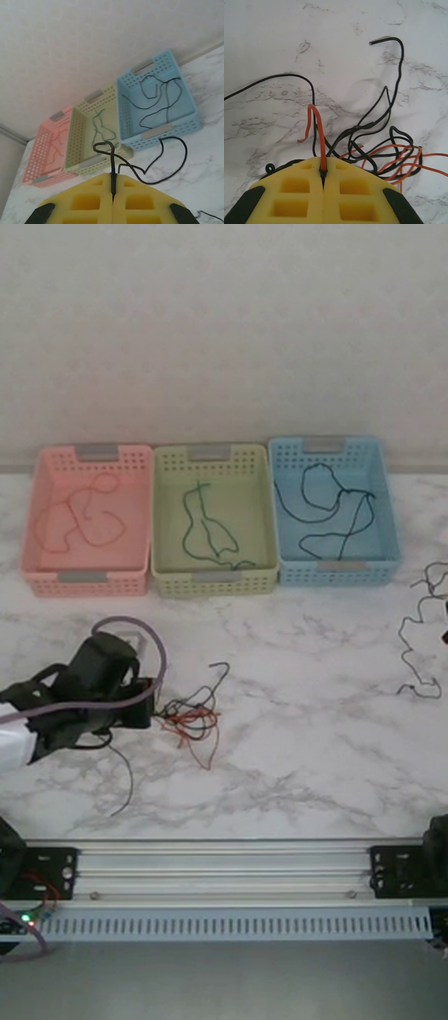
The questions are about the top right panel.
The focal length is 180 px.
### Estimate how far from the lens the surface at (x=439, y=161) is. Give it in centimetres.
21.3

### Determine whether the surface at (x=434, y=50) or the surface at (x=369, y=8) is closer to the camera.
surface at (x=369, y=8)

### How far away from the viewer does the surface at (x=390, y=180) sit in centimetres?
17.7

